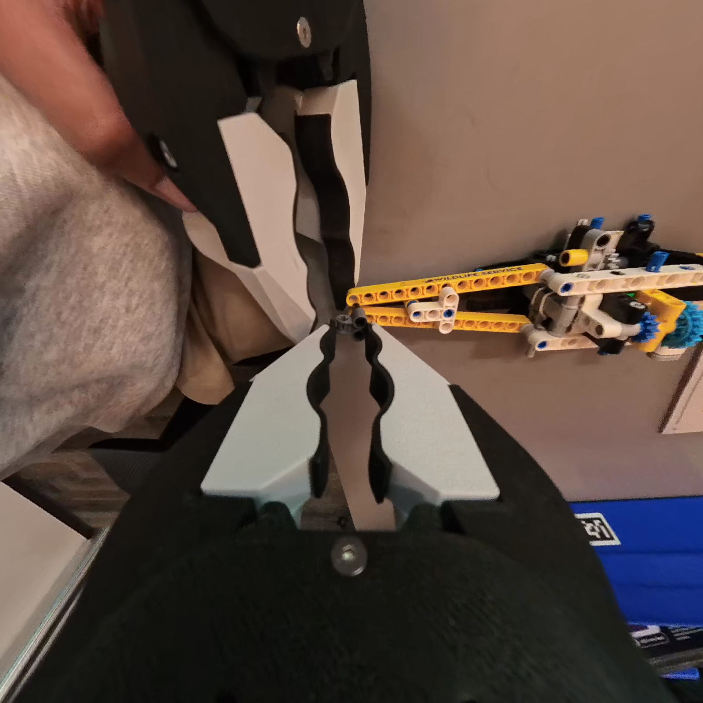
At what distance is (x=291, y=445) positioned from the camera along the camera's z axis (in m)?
0.07

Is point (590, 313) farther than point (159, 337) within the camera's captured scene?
No

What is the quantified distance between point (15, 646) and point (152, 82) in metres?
3.13

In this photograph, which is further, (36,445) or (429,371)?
(36,445)

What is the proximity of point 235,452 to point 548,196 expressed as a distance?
7.41 inches

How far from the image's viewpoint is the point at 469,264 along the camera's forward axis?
0.18 metres

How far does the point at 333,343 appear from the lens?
126 mm

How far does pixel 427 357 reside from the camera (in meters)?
0.22

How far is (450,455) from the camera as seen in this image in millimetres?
72

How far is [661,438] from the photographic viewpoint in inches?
9.97

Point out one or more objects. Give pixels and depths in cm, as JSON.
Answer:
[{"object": "grey fleecy sleeve", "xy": [75, 285], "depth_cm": 12.7}, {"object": "table", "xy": [532, 133], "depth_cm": 14.0}, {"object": "lego model", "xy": [570, 304], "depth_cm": 14.0}, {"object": "blue bin", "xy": [654, 551], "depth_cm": 26.7}, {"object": "small grey connector", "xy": [349, 328], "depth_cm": 14.6}]

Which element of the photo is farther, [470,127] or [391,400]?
[470,127]

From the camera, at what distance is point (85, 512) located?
2074mm

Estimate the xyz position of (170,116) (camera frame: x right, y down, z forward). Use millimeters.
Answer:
(-39, -51, 64)

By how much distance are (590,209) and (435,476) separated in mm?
175

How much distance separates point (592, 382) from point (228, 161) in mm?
270

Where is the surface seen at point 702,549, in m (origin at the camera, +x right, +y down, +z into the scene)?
(0.310, 0.175, 0.261)

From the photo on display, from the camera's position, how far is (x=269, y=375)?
9.7 cm
